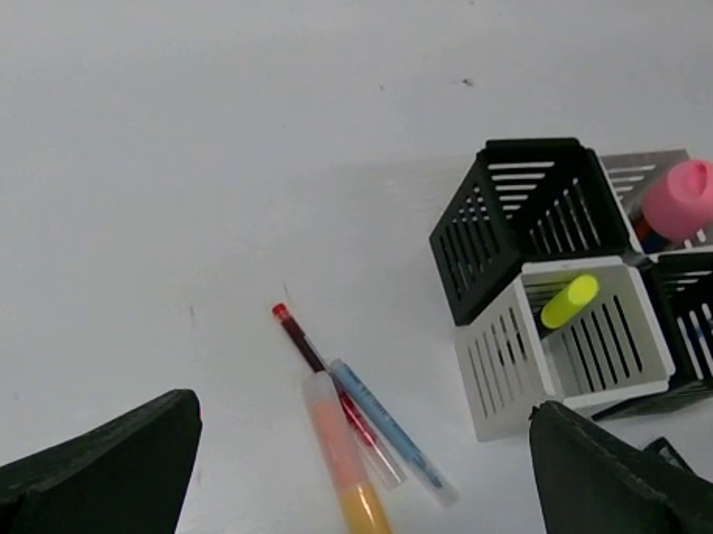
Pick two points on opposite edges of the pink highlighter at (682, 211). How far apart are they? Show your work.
True size ≈ 4.1 cm
Opposite edges: (658, 179), (697, 231)
Size in pixels = sqrt((697 - 658)^2 + (231 - 179)^2) = 65 px
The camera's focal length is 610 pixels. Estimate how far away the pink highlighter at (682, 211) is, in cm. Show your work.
Distance = focal length * true size / size in pixels = 610 * 4.1 / 65 = 38.5 cm
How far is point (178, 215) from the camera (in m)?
0.420
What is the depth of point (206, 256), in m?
0.414
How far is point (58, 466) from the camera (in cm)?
9.5
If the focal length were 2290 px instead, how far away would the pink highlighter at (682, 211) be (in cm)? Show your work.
Distance = focal length * true size / size in pixels = 2290 * 4.1 / 65 = 144.4 cm
